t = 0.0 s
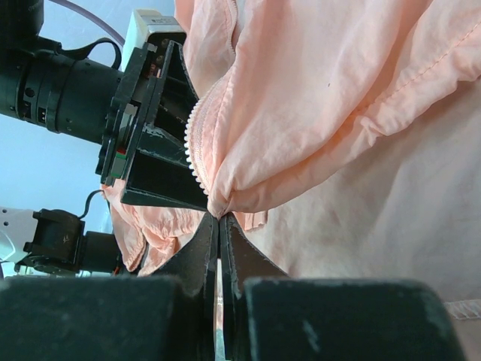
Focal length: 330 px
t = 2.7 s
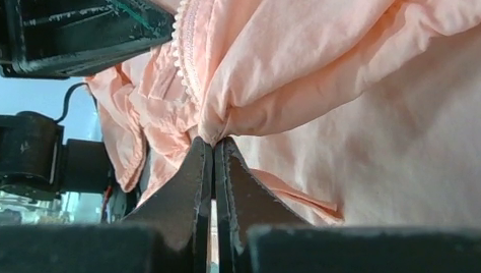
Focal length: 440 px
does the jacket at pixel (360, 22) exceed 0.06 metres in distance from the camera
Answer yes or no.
Yes
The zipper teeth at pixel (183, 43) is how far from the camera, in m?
0.157
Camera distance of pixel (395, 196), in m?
0.142
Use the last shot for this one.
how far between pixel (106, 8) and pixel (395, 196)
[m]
0.157
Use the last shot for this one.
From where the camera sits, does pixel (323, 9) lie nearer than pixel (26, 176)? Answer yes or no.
Yes
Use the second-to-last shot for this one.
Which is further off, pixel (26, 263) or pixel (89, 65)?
pixel (26, 263)
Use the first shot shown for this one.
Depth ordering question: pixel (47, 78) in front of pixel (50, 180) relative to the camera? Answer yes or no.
Yes
